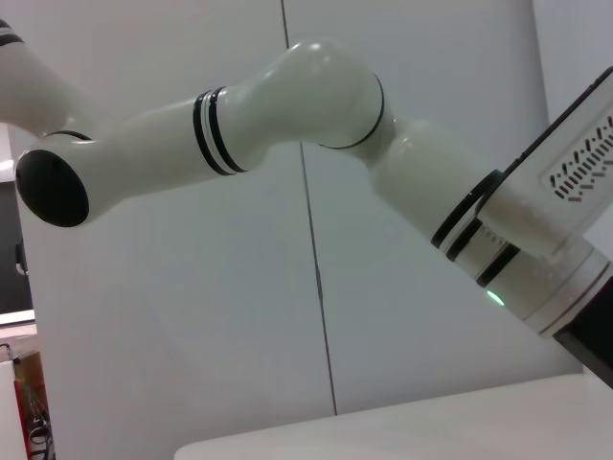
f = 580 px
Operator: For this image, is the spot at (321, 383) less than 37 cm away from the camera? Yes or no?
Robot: no
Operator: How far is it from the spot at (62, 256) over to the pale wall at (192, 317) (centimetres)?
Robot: 19 cm
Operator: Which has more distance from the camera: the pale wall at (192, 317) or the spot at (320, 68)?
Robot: the pale wall at (192, 317)
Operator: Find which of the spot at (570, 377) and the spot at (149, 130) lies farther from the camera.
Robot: the spot at (570, 377)
